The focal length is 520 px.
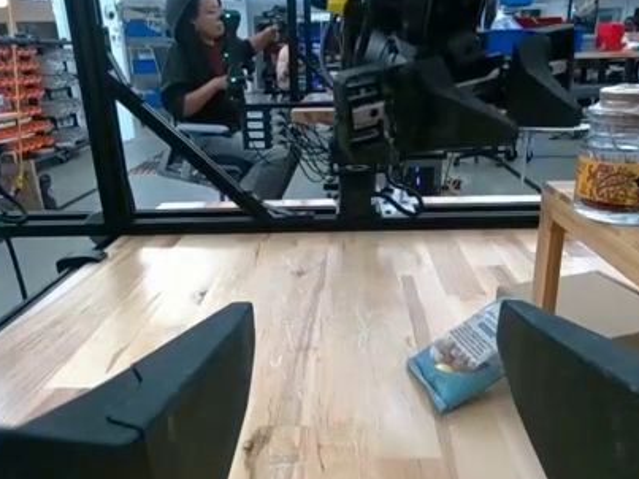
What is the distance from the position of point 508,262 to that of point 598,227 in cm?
41.1

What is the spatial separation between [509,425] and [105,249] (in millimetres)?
626

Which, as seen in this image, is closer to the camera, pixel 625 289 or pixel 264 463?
pixel 264 463

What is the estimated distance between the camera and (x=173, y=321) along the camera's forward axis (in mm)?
548

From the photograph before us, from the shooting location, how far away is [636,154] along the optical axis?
0.748 ft

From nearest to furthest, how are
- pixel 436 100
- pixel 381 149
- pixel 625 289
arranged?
pixel 436 100, pixel 381 149, pixel 625 289

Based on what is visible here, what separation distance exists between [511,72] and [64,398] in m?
0.423

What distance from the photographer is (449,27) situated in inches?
13.15

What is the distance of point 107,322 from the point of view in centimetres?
55.1

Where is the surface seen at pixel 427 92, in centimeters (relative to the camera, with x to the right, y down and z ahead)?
(6.7, -9.1, 31.8)

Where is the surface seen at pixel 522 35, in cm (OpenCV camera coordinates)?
(13.2, -13.2, 33.2)

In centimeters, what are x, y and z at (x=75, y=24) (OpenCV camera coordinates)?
(-33.3, -29.4, 71.1)

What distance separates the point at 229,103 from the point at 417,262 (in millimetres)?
2261

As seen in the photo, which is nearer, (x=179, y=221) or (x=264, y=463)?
(x=264, y=463)

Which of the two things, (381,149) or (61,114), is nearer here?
(381,149)

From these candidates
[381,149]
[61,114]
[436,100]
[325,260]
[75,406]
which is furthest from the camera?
[61,114]

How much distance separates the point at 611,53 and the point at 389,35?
448.0cm

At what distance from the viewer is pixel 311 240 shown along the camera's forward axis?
76.2cm

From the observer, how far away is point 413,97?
1.070ft

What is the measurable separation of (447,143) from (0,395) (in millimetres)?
411

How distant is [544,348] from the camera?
87 mm

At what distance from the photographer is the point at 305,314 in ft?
1.786

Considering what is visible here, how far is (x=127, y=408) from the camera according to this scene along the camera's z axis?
0.207 ft
